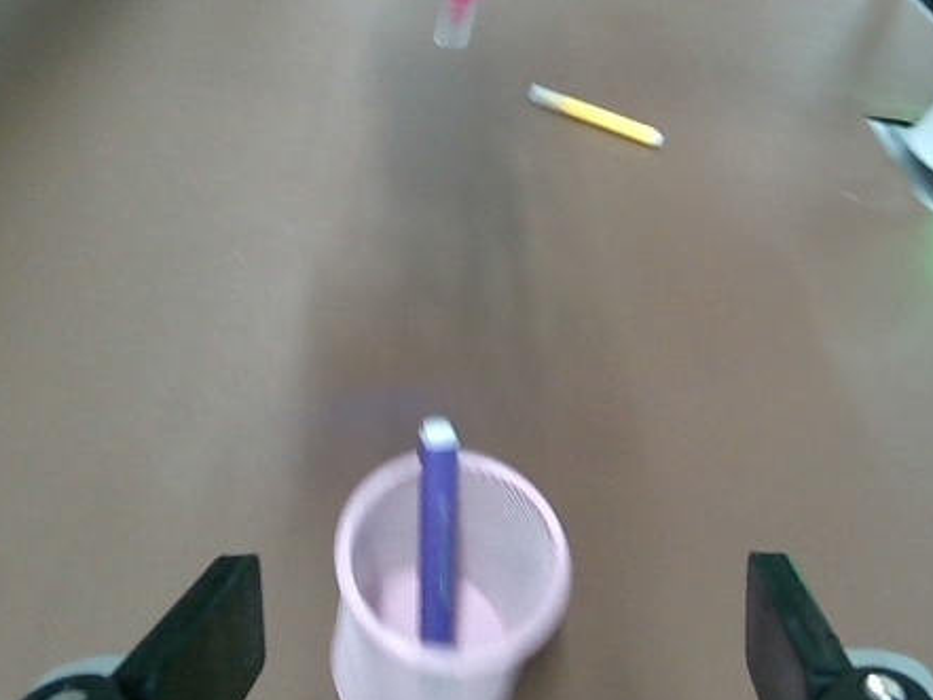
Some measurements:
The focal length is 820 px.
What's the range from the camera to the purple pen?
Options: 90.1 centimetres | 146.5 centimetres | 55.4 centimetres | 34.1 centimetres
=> 34.1 centimetres
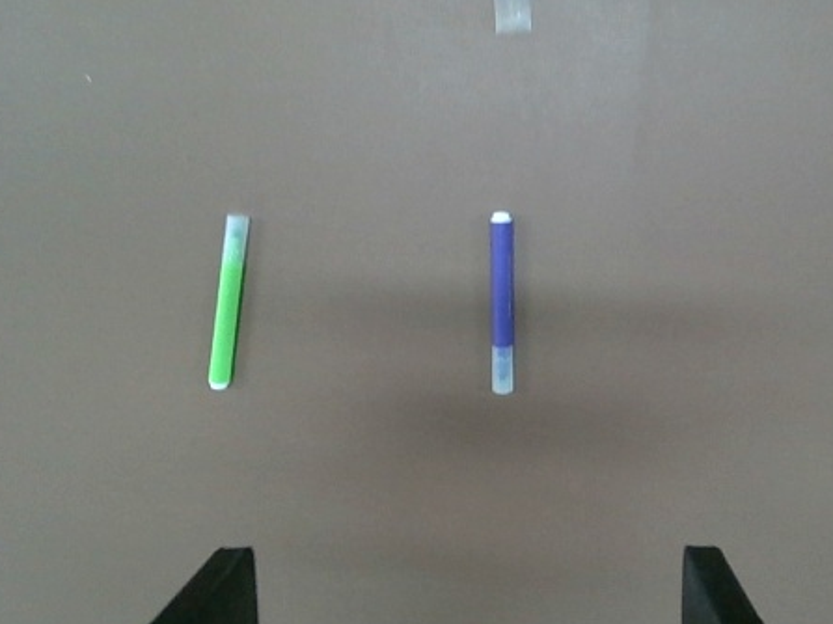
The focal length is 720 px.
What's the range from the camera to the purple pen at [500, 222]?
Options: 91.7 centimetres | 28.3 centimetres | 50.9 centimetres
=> 50.9 centimetres
